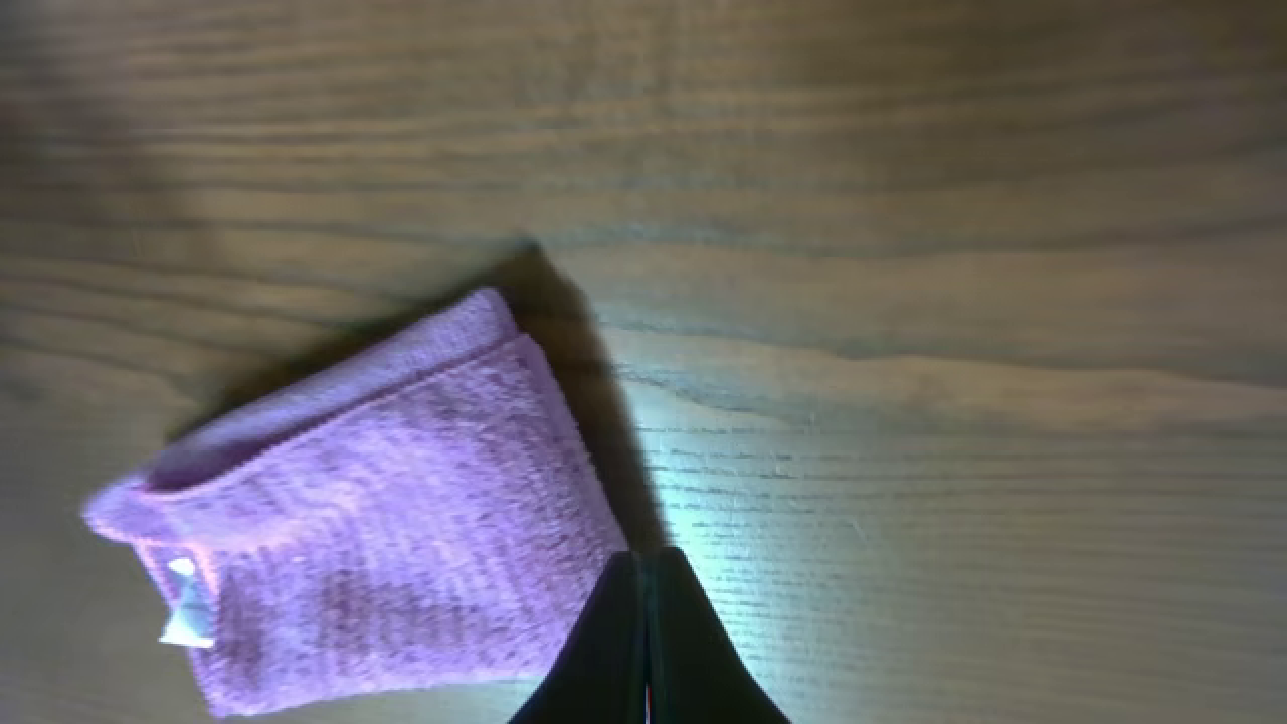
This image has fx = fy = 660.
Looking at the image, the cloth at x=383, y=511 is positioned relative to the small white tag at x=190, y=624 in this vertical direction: up.
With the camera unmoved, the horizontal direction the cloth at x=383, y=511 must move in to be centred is right.
